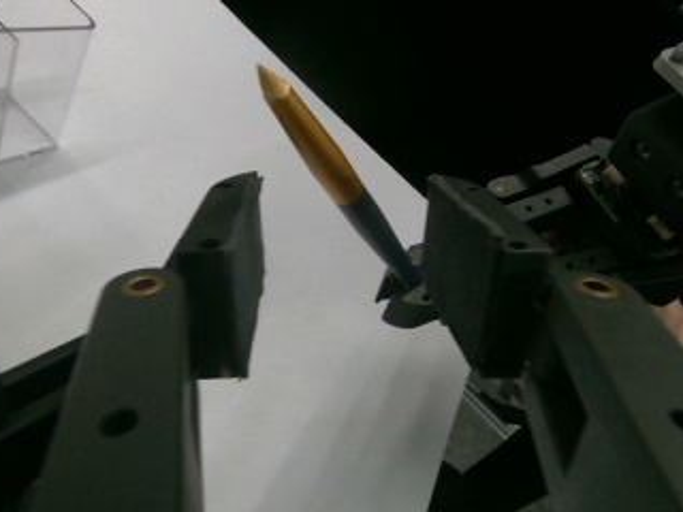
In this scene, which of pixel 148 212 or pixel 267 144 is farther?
pixel 267 144

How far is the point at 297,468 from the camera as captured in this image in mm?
244

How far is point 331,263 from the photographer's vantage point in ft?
1.211

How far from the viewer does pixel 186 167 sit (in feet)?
1.101

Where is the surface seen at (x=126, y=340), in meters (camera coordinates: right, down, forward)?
(-0.030, 0.012, 0.063)

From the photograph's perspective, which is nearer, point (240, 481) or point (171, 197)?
point (240, 481)

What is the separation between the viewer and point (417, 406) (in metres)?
0.329

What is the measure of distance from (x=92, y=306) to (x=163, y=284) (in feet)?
0.605

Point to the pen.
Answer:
(325,161)

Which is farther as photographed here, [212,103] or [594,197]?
[212,103]

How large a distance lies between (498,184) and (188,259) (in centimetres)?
15.6

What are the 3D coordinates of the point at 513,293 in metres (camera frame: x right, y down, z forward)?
(0.030, 0.006, 0.082)

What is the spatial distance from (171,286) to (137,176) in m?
0.258

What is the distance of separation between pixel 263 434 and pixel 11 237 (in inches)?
6.47

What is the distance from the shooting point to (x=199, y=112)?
38.7 centimetres

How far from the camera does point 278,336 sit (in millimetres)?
291

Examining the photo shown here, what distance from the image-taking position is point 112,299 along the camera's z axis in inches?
2.81

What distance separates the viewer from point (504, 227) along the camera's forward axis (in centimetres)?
8.5
